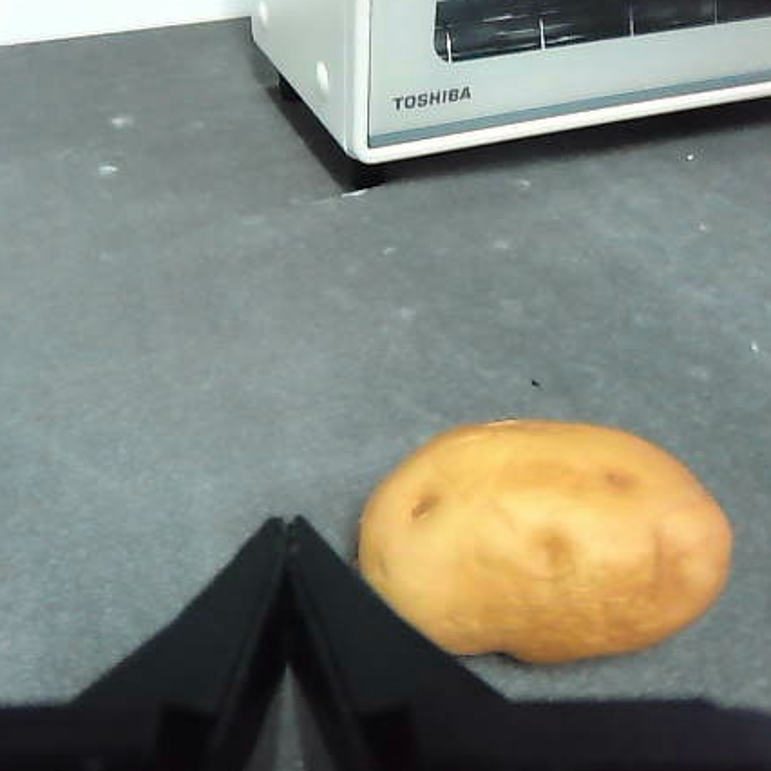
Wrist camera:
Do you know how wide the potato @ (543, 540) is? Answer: about 6.3 cm
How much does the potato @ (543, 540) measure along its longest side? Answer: about 9.3 cm
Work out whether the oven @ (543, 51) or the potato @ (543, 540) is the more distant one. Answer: the oven
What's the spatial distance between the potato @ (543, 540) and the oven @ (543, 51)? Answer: about 29.6 cm
